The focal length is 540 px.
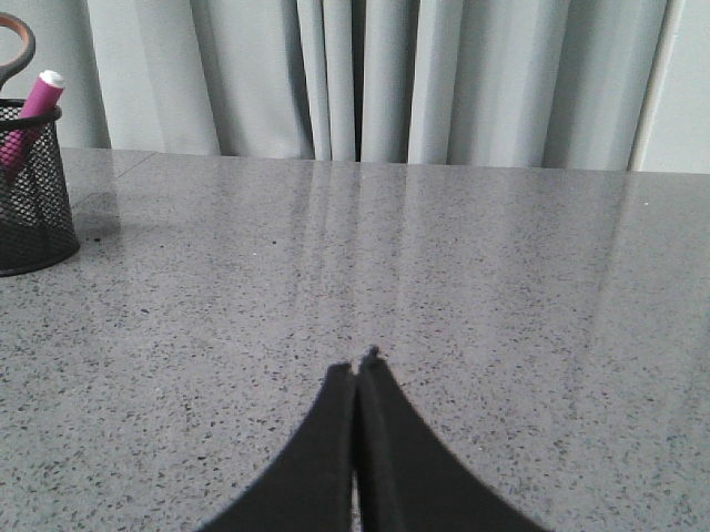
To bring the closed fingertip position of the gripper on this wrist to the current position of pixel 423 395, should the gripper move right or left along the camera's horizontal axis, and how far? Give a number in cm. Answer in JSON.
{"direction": "right", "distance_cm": 2.9}

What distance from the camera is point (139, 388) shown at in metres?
0.251

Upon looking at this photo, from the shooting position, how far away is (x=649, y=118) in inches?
25.12

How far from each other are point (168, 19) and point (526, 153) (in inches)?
17.30

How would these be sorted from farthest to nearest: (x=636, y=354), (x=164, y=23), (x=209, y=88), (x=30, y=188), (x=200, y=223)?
(x=209, y=88)
(x=164, y=23)
(x=200, y=223)
(x=30, y=188)
(x=636, y=354)

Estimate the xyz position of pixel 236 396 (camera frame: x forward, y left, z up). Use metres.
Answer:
(0.248, 0.056, -0.064)

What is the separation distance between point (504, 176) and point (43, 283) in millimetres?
460

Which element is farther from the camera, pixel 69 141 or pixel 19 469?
pixel 69 141

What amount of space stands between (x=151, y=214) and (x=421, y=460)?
16.99 inches

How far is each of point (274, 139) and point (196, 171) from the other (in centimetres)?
13.8

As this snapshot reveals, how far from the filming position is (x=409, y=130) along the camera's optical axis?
0.687 m

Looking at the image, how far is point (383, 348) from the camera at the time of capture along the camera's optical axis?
0.287m

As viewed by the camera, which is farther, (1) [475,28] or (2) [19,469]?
(1) [475,28]

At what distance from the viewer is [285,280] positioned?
1.166 ft

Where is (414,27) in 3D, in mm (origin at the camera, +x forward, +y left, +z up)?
(640, -65, 267)

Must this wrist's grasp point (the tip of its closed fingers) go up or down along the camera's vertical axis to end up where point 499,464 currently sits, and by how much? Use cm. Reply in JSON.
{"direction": "down", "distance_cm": 5.1}

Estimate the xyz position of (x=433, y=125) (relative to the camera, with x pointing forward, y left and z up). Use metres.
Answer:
(0.656, -0.089, 0.155)

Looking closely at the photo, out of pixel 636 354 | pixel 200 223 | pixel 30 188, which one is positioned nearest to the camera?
pixel 636 354

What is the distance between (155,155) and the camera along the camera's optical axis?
0.632 meters

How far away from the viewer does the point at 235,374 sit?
26.3cm

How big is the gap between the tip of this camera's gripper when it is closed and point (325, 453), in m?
0.040

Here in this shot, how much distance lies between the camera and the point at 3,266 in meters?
0.344

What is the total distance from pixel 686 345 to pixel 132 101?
597mm

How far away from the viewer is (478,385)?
0.261 metres

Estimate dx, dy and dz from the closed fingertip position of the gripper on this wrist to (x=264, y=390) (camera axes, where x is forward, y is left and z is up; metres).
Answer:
(0.135, 0.045, -0.031)

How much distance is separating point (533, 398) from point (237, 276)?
198mm
